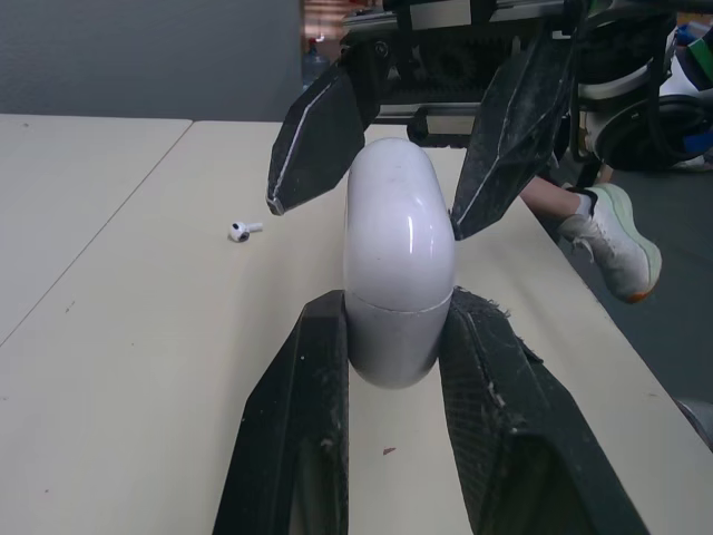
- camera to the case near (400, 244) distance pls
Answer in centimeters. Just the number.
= 7
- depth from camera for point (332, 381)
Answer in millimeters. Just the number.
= 66
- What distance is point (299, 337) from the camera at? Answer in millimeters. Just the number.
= 73
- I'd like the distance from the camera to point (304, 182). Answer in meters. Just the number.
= 0.12
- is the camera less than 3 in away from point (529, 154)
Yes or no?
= no
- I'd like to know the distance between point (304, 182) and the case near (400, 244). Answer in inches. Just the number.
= 2
